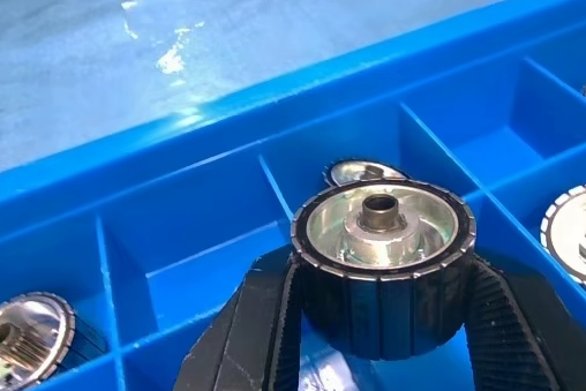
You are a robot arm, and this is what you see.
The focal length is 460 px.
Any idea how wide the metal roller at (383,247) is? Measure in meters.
0.030m

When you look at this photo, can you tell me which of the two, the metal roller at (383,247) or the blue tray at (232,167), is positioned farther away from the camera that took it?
the blue tray

